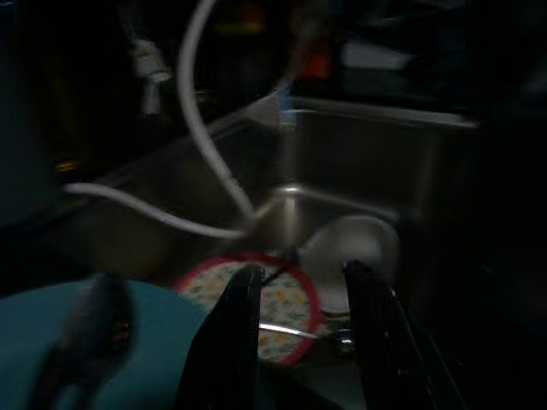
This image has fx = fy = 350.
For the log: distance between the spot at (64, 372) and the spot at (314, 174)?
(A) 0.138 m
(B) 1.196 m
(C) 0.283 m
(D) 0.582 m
D
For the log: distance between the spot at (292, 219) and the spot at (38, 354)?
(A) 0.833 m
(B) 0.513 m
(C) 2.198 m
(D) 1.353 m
B
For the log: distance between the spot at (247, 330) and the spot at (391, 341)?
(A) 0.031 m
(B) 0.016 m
A
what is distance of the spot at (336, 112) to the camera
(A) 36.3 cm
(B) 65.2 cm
B
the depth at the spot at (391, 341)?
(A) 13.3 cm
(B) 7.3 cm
B
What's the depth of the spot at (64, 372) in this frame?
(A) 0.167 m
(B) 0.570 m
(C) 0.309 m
A
